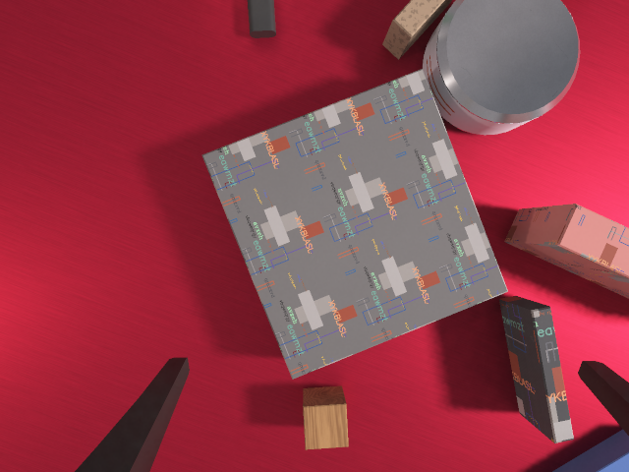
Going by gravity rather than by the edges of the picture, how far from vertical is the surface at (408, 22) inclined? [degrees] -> ~90 degrees
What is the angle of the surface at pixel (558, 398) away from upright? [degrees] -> ~90 degrees
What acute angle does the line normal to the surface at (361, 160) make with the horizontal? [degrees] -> ~90 degrees
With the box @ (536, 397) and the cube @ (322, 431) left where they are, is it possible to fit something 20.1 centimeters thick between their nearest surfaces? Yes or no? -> No
